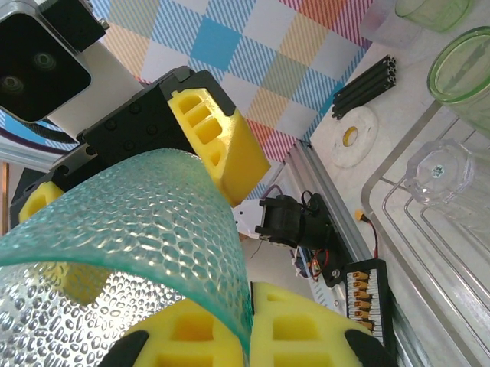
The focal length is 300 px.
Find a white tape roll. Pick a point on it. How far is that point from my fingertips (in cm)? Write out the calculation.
Where the fingertips would meet: at (246, 297), depth ≈ 9.3 cm
White tape roll: at (356, 131), depth ≈ 58.3 cm
Ahead = object depth - fingertip depth = 58.3 - 9.3 = 49.0 cm
Right of the fingertips ≈ 22.2 cm
Down from the fingertips ≈ -13.8 cm
Straight-line distance = √(ahead² + right² + down²) = √(49.0² + 22.2² + (-13.8)²) = 55.5 cm
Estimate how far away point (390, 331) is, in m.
0.399
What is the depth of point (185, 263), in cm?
6.2
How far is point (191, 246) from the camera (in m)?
0.068
